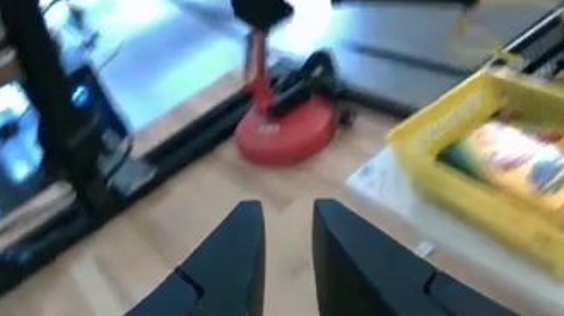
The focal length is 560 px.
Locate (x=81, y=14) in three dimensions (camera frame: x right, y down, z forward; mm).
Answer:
(-1575, -1125, 4223)

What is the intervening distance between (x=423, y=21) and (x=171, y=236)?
231.2 cm

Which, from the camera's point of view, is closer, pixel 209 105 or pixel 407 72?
pixel 209 105

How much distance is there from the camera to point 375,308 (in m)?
0.07

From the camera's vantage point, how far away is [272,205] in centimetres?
69.8

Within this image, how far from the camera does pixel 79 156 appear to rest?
0.71 metres

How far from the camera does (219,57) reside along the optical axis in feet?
10.05

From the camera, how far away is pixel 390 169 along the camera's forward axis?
47.4 cm

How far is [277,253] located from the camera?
24.89 inches

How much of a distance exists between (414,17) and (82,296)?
2465 mm

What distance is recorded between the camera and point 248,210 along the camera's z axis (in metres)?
0.10

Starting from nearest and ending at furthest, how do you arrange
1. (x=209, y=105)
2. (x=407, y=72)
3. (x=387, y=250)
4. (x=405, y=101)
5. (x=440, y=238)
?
(x=387, y=250) → (x=440, y=238) → (x=405, y=101) → (x=209, y=105) → (x=407, y=72)

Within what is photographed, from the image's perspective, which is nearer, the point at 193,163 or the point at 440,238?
the point at 440,238

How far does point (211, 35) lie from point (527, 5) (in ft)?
5.68

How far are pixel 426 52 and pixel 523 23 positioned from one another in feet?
1.34

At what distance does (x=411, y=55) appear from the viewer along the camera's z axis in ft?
8.27

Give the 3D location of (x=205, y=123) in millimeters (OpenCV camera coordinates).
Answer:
(-121, -55, 874)

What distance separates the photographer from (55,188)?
2.822 feet

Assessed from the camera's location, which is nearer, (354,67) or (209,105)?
(209,105)

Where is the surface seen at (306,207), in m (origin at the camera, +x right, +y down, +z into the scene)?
(0.028, 0.059, 0.677)

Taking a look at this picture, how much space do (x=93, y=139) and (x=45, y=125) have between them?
0.229 ft

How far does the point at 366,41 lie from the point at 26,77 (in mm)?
2299

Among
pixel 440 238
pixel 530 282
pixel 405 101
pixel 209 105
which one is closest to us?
pixel 530 282
